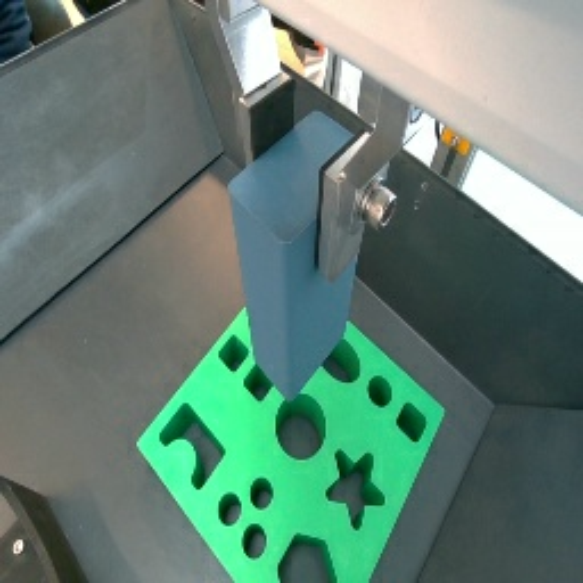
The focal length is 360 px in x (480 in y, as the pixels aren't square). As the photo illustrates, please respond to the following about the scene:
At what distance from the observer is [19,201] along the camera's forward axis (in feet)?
1.49

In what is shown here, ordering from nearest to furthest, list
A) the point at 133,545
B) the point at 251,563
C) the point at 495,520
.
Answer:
the point at 251,563, the point at 495,520, the point at 133,545

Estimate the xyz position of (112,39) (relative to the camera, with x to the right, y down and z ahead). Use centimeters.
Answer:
(-24.5, -26.9, 50.1)

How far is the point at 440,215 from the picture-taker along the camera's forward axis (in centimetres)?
39.4

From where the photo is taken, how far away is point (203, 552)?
0.36m

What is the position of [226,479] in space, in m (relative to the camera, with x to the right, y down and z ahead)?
(-0.057, 0.137, 0.345)

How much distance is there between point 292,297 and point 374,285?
1.207 ft

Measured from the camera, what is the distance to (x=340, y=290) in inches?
7.05

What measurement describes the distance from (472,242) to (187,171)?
16.54 inches

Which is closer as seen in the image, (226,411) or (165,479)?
(165,479)

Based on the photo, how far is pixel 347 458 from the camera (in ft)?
1.18

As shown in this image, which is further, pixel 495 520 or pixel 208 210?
pixel 208 210

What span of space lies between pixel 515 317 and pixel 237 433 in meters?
0.31

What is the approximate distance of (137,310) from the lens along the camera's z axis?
1.569 ft

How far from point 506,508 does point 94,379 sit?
0.47m

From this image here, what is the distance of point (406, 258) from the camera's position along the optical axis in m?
0.44

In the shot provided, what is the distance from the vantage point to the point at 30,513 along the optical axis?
326 millimetres

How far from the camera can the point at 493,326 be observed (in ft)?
1.30

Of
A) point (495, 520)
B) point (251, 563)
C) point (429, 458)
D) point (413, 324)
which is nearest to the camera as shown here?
point (251, 563)

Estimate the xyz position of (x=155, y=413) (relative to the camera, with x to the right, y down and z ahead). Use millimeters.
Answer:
(-154, 109, 421)

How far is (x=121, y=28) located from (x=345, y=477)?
0.54m

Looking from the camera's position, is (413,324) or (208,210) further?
(208,210)

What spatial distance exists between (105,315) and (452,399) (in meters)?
0.45
